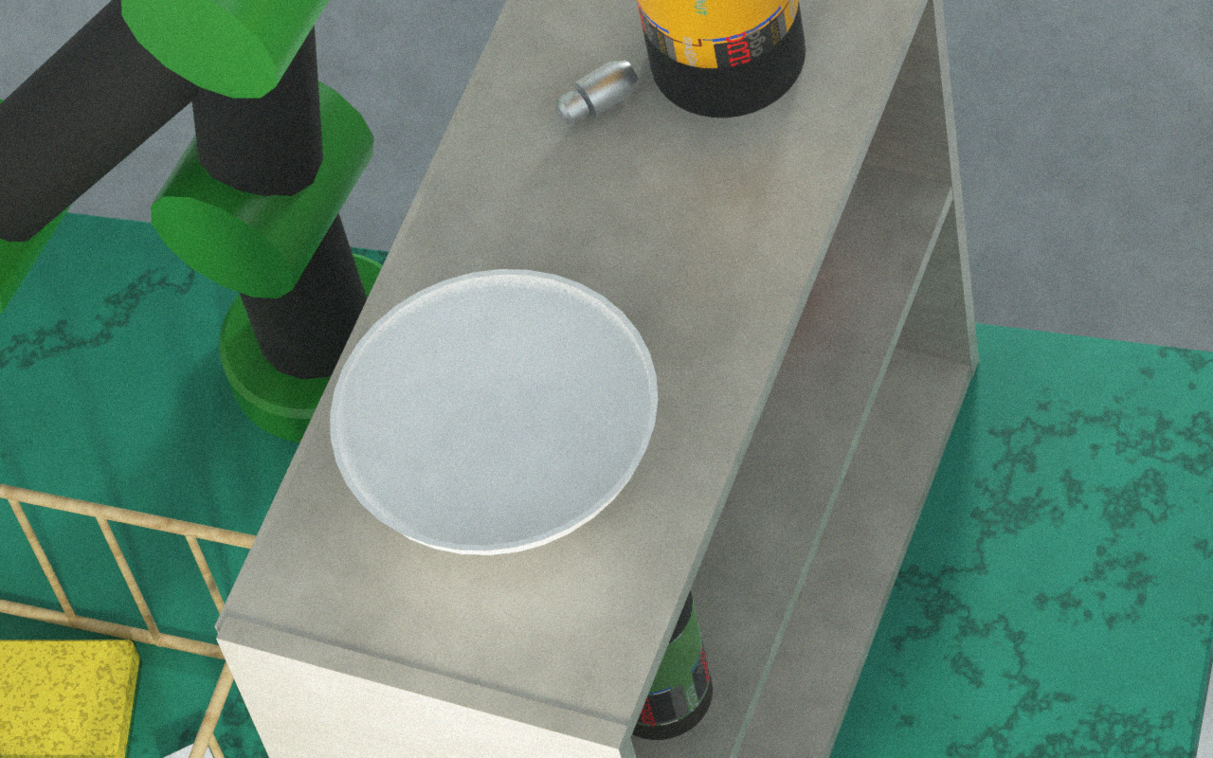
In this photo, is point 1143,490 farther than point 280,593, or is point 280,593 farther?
point 1143,490

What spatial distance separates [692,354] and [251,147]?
332mm

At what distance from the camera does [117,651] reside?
2210mm

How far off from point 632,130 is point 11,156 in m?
0.400

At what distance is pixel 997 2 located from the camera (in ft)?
11.060

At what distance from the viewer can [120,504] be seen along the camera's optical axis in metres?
2.290

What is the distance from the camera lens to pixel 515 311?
1.852m

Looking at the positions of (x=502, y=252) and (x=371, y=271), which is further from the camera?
(x=371, y=271)

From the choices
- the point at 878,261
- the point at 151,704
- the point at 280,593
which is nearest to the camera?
the point at 280,593

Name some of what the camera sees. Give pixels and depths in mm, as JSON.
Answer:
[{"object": "plug", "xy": [597, 92], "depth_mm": 1922}]

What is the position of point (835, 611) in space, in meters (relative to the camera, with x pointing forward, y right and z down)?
(2.178, 0.124, 0.126)

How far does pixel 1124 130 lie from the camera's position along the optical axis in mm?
3284

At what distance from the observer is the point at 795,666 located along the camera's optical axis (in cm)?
216.3

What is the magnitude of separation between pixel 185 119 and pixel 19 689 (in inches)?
50.22

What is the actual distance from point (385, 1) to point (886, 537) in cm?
137.0

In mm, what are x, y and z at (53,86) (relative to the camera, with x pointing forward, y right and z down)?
(2101, -289, -153)

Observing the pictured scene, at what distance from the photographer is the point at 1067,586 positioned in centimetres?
218.1

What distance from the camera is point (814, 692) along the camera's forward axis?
215.3cm
